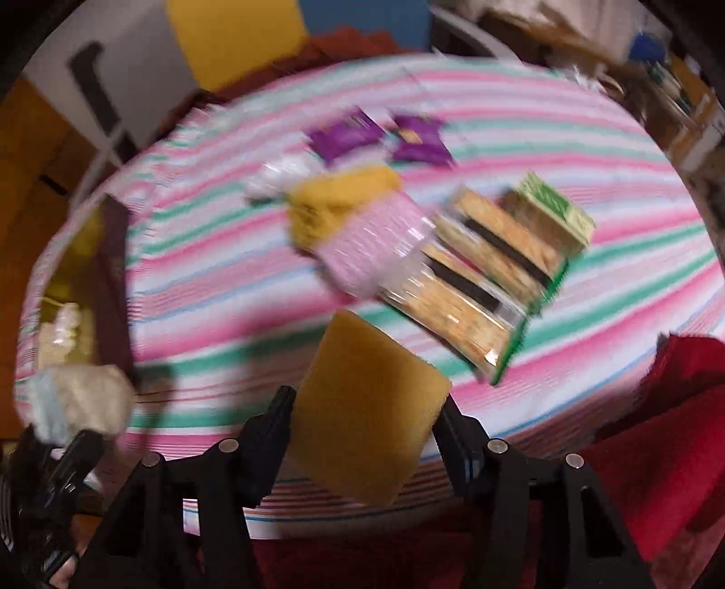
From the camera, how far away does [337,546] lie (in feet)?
0.463

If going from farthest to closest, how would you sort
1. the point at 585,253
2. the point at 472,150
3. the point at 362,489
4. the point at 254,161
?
the point at 254,161, the point at 472,150, the point at 585,253, the point at 362,489

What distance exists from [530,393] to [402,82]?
1.194 feet

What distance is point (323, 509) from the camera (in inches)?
5.99

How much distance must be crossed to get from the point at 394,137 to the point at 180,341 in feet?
0.900

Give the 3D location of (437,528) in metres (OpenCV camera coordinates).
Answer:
(0.048, 0.134, 0.135)

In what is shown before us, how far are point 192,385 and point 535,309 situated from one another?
0.848ft

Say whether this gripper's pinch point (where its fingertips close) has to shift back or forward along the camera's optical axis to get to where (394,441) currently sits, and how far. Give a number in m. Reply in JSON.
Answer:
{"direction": "back", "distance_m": 0.026}

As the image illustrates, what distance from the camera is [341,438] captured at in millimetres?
107

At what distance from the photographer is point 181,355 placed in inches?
7.84

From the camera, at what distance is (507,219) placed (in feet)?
0.574

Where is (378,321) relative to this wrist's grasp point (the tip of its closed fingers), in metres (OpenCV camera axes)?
(0.010, -0.033, 0.056)

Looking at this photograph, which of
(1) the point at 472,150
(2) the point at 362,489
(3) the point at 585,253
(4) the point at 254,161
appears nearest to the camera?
(2) the point at 362,489

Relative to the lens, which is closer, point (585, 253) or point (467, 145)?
point (585, 253)

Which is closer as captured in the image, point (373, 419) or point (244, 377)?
point (373, 419)

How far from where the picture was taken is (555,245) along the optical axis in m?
0.164

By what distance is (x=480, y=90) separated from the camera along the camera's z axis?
0.241m

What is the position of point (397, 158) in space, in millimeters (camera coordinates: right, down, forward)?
(32, -139, 216)

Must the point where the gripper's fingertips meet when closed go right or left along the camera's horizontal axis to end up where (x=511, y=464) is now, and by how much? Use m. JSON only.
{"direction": "right", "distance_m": 0.043}

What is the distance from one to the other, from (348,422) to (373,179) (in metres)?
0.148

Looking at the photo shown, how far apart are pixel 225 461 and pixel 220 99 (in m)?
0.725

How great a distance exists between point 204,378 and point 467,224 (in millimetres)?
226

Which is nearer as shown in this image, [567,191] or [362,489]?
[362,489]

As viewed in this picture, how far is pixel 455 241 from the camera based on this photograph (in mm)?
173

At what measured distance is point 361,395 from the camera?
10.8 centimetres

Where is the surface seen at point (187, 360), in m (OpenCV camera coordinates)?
(-0.143, 0.037, 0.197)

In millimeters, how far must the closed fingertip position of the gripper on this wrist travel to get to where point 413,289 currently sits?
72
